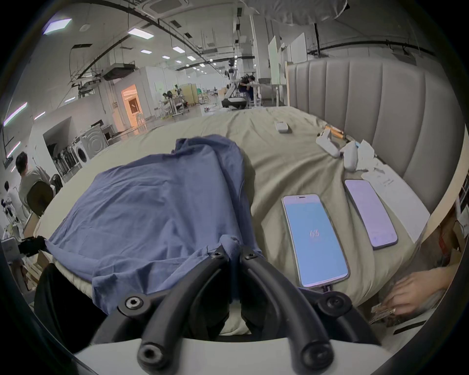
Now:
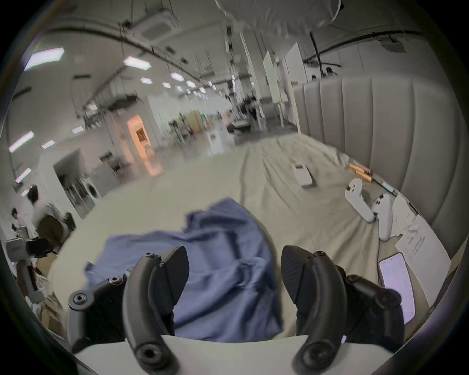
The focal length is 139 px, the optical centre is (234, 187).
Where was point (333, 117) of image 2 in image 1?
[316, 90]
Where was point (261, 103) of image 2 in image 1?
[260, 83]
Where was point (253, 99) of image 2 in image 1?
[253, 78]
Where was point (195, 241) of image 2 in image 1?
[182, 156]
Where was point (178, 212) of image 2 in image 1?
[169, 147]
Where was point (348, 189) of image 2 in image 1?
[318, 135]
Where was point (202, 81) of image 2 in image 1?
[203, 57]
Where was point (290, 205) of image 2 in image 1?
[267, 140]
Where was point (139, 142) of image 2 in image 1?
[131, 112]
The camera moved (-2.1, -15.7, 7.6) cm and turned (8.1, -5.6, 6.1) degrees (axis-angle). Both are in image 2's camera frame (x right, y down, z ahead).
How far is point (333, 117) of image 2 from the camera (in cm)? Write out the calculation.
In image 1: (316, 90)
Lens distortion: too large to triangulate
Depth ≈ 46.9 cm
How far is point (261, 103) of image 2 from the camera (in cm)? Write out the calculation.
In image 1: (260, 83)
Lens distortion: too large to triangulate
Depth ≈ 315.6 cm
